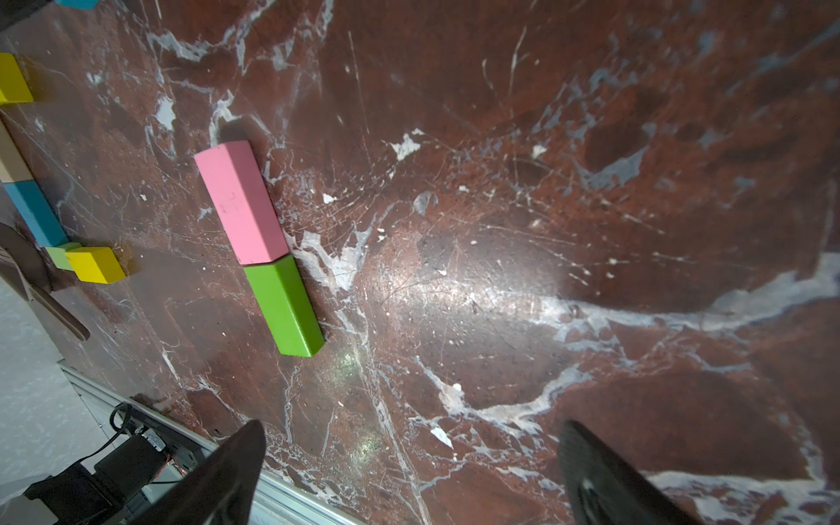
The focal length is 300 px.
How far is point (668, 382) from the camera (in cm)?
11.8
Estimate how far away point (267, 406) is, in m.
0.27
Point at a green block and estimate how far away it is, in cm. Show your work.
Position in the image: (275, 279)
Edges: (268, 263), (304, 356)
Size in the image = √((304 - 268)² + (356 - 263)²) = 100 px
Physical size ≈ 6.0 cm
Depth = focal length · physical size / size in the image = 300 · 6.0 / 100 = 18.0 cm
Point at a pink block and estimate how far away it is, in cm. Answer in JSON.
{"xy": [225, 162], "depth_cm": 15.0}
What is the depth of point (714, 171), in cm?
8.9
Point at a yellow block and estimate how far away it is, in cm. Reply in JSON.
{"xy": [94, 263], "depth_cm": 26.8}
